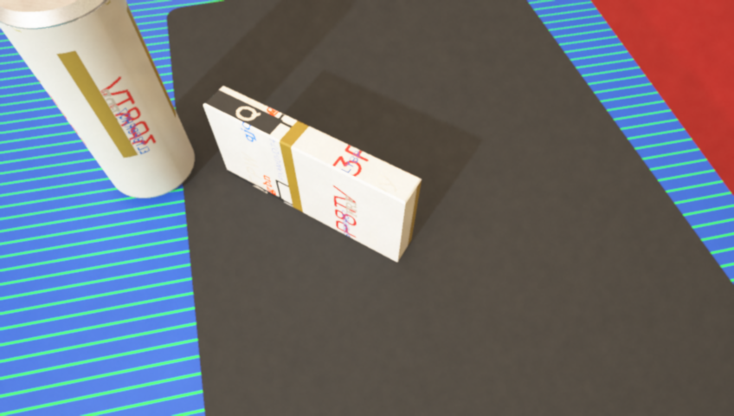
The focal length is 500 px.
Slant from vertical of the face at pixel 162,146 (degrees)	0 degrees
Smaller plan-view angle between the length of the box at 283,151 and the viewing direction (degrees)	60 degrees
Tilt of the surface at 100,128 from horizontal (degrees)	90 degrees
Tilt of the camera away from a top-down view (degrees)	33 degrees
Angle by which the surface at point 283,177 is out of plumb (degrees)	0 degrees
